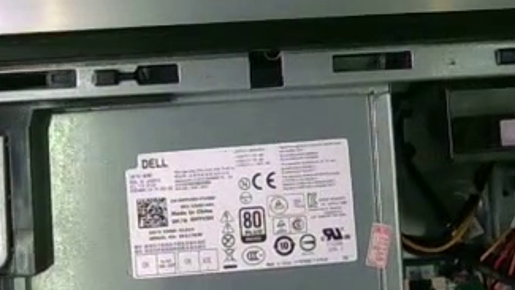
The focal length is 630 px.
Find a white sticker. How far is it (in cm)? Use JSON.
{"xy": [249, 206], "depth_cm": 21.6}
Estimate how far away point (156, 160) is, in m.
0.215
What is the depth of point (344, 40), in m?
0.209
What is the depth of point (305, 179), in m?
0.217
